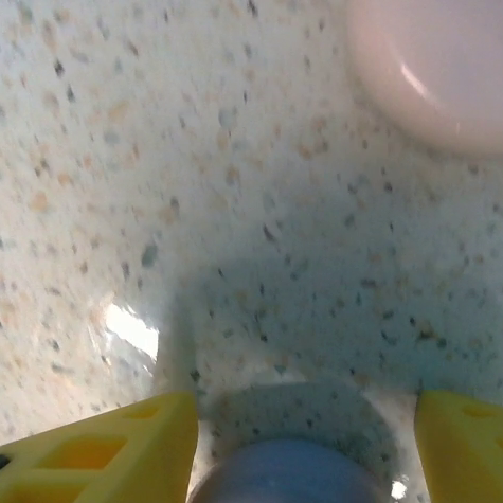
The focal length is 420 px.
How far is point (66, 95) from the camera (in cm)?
8.4
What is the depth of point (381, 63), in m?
0.063
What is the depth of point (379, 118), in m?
0.080
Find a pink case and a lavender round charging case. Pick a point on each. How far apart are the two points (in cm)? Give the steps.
Pink case: at (489, 64), depth ≈ 5.8 cm
Lavender round charging case: at (288, 479), depth ≈ 8.2 cm
Gap in the image plane ≈ 7.7 cm
Depth gap = 8.2 - 5.8 = 2.4 cm
Total distance = √(gap in the image plane² + depth gap²) = √(7.7² + 2.4²) = 8.1 cm
